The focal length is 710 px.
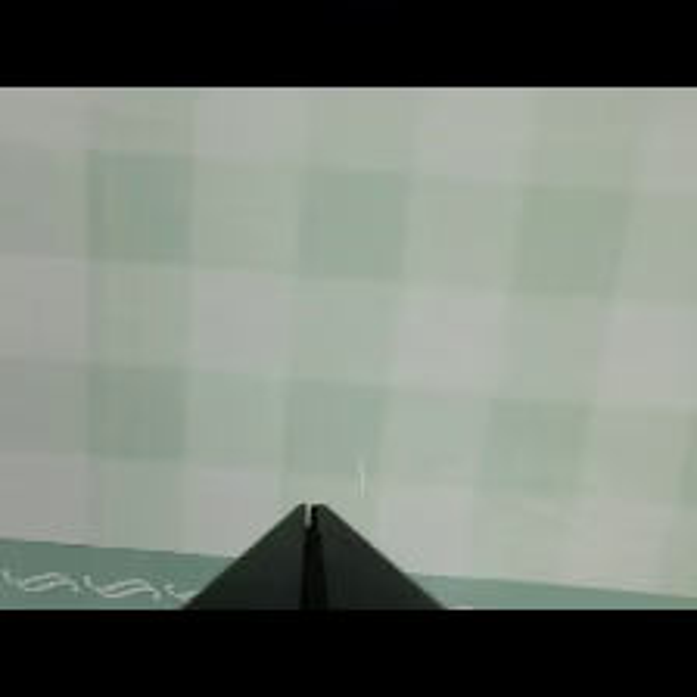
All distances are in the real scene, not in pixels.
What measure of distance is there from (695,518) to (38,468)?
282 mm

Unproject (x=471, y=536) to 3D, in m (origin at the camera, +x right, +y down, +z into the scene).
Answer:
(0.073, 0.065, 0.309)

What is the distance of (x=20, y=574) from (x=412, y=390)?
19.2 cm

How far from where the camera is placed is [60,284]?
11.20 inches

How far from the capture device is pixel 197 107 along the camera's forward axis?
0.267 m

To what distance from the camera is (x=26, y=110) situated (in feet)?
0.882

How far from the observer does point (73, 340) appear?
290 mm

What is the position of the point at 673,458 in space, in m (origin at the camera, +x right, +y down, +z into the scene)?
(0.156, 0.030, 0.301)

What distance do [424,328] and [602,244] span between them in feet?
0.245

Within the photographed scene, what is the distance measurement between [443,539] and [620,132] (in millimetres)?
177

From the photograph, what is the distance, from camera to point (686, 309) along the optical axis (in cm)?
28.4

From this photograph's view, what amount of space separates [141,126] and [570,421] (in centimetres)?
20.7

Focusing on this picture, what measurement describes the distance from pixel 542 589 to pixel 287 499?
0.121m

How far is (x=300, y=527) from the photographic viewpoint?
17.7cm

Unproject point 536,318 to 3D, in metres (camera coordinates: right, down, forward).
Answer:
(0.093, -0.027, 0.284)

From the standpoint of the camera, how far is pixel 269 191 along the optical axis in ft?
0.902

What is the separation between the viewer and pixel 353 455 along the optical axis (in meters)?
0.301

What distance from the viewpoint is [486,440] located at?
0.297m
